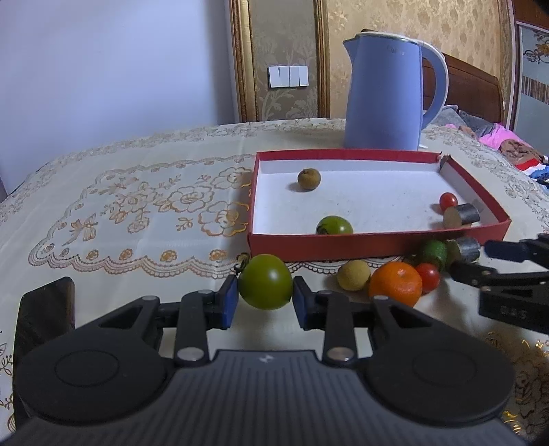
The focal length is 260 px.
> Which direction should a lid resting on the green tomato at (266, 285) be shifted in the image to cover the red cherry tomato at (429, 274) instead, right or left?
Right
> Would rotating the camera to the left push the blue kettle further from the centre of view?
Yes
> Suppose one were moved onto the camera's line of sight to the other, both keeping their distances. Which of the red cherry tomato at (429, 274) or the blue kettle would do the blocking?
The red cherry tomato
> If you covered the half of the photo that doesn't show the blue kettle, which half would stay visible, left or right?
Right
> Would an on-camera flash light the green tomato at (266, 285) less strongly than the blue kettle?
No
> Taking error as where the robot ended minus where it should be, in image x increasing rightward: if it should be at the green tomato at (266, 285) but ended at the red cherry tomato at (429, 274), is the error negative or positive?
Positive
